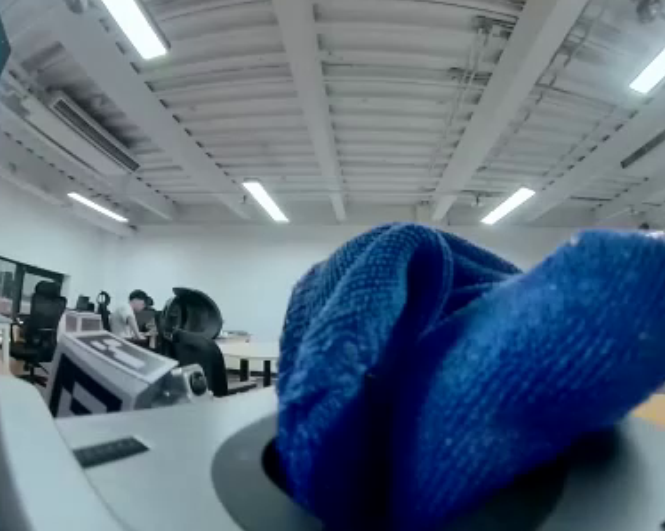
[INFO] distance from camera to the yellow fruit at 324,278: Not in frame.
[INFO] measured depth of point 347,102: 2.10m.
[INFO] cloth (x, y): 472,363
